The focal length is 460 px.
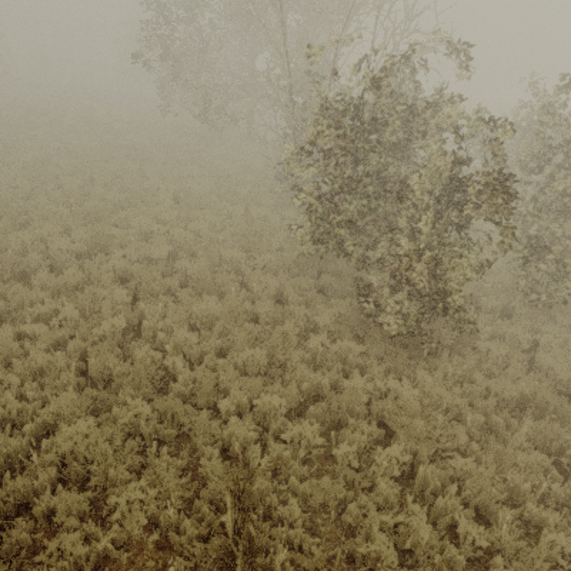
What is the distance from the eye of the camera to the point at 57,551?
501cm

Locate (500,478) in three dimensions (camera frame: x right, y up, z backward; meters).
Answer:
(2.72, -2.46, -6.25)

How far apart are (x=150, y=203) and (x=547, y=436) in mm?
11687

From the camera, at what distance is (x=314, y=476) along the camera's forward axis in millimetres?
6377

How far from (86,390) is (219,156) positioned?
15.5m

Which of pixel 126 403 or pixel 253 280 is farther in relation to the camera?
pixel 253 280

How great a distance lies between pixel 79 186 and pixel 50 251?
5939 millimetres

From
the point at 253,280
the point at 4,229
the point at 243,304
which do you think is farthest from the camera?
the point at 4,229

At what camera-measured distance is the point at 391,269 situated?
9050 millimetres

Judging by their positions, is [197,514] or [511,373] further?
[511,373]

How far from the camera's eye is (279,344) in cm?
798

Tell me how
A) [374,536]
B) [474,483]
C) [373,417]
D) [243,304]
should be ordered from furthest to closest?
1. [243,304]
2. [373,417]
3. [474,483]
4. [374,536]

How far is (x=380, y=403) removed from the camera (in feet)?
24.2

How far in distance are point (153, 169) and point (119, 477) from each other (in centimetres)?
1461

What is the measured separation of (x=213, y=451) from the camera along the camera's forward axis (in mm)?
6240

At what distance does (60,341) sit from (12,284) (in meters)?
2.31

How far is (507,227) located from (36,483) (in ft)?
24.3

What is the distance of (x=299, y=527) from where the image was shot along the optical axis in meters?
5.52

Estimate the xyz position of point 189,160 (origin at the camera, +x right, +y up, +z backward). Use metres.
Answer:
(-4.35, 5.60, -19.84)

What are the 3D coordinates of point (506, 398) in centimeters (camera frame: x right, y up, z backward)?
(347, -178, -771)

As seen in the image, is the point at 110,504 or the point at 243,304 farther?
the point at 243,304

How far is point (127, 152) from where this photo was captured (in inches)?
778

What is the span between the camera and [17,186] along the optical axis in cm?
1491
